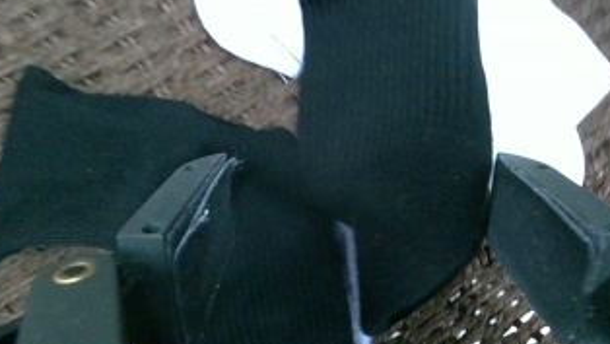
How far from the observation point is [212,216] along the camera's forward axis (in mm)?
88

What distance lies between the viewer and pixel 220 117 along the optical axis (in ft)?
0.603

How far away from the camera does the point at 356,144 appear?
0.512 feet

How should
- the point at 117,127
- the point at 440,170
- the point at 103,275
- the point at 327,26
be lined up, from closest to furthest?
the point at 103,275 → the point at 440,170 → the point at 117,127 → the point at 327,26

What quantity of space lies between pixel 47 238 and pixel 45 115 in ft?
0.155

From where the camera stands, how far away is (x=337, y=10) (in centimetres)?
17.1

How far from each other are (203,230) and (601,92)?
0.654ft

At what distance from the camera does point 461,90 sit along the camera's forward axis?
0.138 meters

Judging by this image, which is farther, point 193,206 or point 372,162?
point 372,162

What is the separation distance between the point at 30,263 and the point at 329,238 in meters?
0.127

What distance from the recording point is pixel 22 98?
0.507 feet

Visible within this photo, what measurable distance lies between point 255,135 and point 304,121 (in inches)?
0.82

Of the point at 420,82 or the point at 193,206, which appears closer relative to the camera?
the point at 193,206

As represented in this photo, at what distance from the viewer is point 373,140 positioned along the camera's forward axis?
0.493 ft

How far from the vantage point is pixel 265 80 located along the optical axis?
19.2cm

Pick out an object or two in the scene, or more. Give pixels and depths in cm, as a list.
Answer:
- flat white sock (539, 68): 18.9 cm
- soft black ribbed sock (395, 117): 14.6 cm

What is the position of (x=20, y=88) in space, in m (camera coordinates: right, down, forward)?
(-0.103, -0.031, 0.155)

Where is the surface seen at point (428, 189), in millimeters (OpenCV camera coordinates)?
(39, 5, 132)
